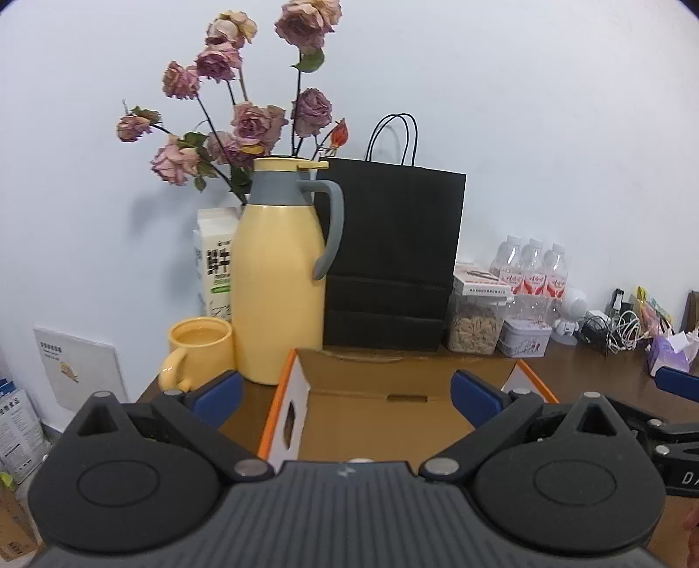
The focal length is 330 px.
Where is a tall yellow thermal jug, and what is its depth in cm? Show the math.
Location: (280, 279)
Opposite edges: (230, 271), (314, 272)
Size in pixels = √((314 − 230)² + (272 − 271)²) = 84 px
Physical size ≈ 11.3 cm
Distance = focal length × physical size ÷ size in pixels = 330 × 11.3 ÷ 84 = 44.4 cm
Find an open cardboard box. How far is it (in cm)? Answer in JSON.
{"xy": [376, 419], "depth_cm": 39.7}
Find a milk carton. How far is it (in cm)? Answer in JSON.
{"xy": [214, 266], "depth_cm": 48.3}
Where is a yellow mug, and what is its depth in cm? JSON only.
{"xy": [201, 349], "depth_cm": 39.0}
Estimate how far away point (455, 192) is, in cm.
50.4
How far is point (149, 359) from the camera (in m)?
0.746
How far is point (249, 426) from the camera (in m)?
0.362
